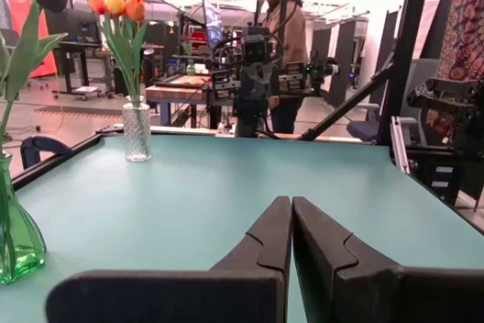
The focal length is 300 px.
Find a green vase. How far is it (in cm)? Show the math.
Position in the image: (8, 254)
Edges: (8, 154), (8, 283)
Size in the image = 283 - 154 = 129 px
True size ≈ 12.9 cm
Distance = focal length * true size / size in the image = 300 * 12.9 / 129 = 30.0 cm
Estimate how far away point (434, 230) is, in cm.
44.7
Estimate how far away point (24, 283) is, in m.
0.300
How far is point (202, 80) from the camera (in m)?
2.162
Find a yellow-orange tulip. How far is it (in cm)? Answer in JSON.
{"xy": [134, 9], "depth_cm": 51.9}
